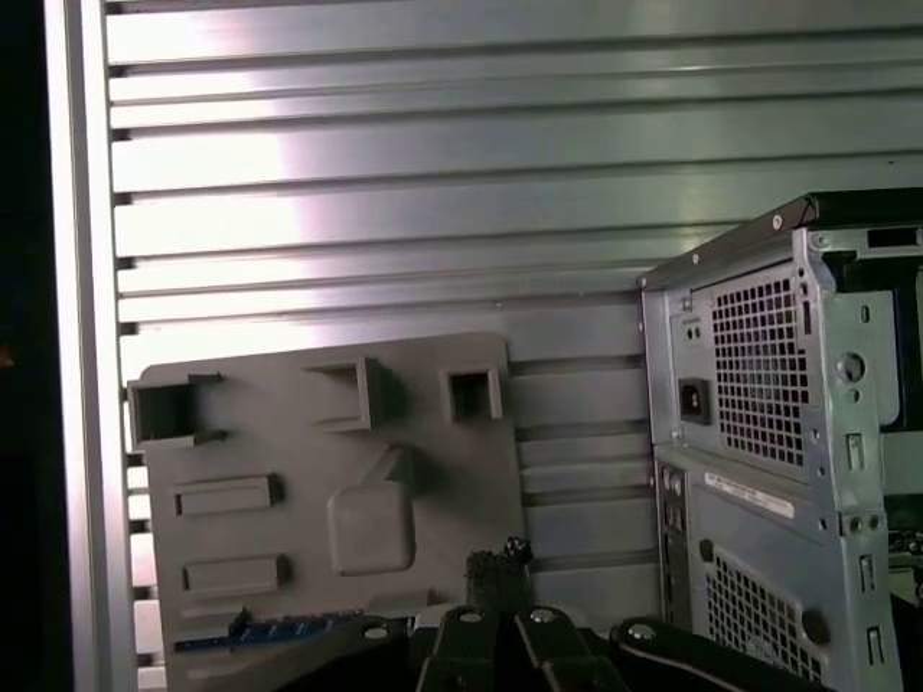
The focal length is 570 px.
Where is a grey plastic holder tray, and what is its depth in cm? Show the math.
Pixel: (382, 436)
Edge pixels: (153, 530), (519, 492)
Span in pixels = √((519 - 153)² + (530 - 492)²) = 368 px
Actual span ≈ 21.6 cm
Distance from the camera = focal length · actual span / span in pixels = 570 · 21.6 / 368 = 33.5 cm
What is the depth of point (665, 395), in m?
0.335
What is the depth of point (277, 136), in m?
0.347
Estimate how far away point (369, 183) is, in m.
0.348
